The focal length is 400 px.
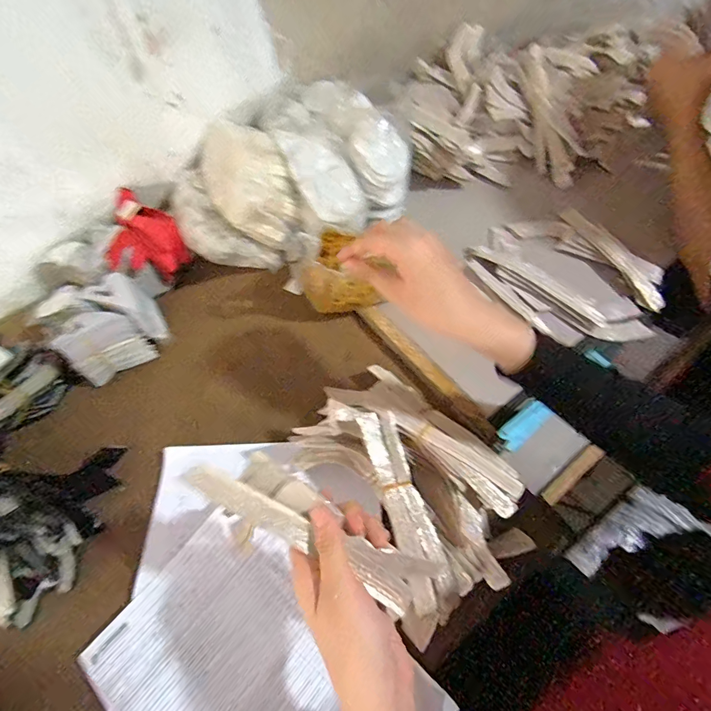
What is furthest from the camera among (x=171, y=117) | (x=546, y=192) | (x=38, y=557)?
(x=546, y=192)

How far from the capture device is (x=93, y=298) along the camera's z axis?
502 millimetres

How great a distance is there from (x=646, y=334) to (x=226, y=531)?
1.784 feet

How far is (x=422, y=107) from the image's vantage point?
64.4 centimetres

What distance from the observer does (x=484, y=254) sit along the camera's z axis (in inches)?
22.08

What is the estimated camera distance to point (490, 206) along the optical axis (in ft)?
2.020

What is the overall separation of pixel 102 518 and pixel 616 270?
0.705 m

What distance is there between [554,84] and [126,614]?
0.915 metres

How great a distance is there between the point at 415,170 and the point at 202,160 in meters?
0.326

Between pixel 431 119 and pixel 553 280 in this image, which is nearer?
pixel 553 280

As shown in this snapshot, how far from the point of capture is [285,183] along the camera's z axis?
21.42 inches

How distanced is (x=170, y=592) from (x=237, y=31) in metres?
0.694

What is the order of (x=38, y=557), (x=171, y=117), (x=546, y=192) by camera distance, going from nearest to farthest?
1. (x=38, y=557)
2. (x=171, y=117)
3. (x=546, y=192)

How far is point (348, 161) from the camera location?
0.546 meters

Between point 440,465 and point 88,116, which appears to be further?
point 88,116

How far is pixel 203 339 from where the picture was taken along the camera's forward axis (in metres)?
0.562

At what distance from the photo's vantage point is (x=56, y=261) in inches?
21.80

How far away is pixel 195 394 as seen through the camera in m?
0.521

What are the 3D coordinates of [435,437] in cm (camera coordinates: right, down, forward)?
(8.4, 8.5, 41.8)

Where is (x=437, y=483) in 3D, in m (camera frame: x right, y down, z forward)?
(0.085, 0.133, 0.415)

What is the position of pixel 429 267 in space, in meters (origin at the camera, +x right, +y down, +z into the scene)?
(0.062, -0.075, 0.337)

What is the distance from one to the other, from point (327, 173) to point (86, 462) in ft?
1.507
